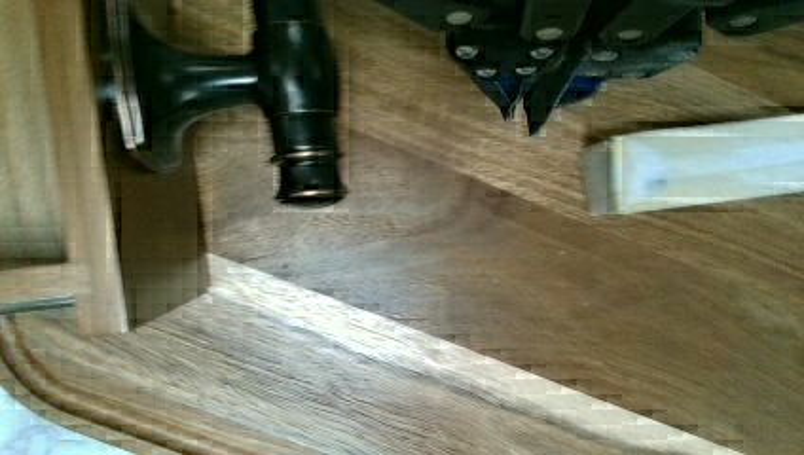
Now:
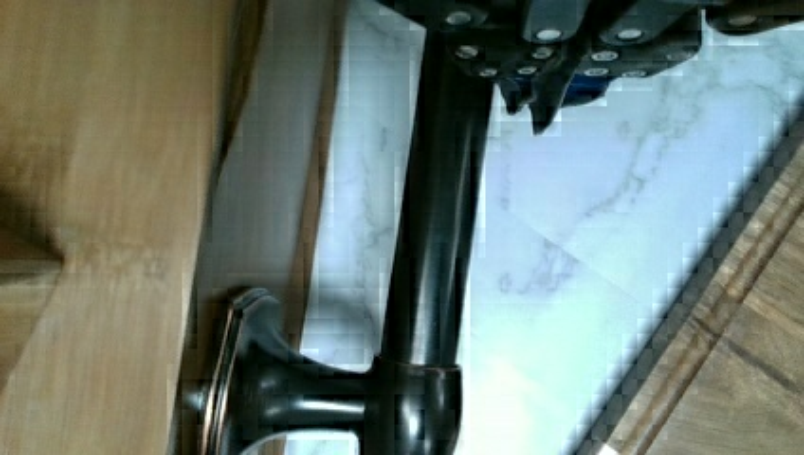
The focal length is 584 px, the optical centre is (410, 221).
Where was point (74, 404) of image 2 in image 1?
out of view
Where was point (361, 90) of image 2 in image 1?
out of view
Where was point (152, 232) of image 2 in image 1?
out of view
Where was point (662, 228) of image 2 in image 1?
out of view
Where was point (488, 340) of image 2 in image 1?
out of view
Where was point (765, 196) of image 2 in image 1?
out of view
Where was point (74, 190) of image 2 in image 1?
out of view
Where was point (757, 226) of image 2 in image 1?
out of view
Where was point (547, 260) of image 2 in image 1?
out of view
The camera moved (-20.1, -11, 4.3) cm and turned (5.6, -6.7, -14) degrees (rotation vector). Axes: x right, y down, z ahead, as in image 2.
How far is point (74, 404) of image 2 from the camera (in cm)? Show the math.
Match in image 1: out of view, so can't triangulate
Depth ≈ 10.2 cm
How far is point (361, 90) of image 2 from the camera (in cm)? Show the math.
Match in image 1: out of view, so can't triangulate
Depth ≈ 23.7 cm
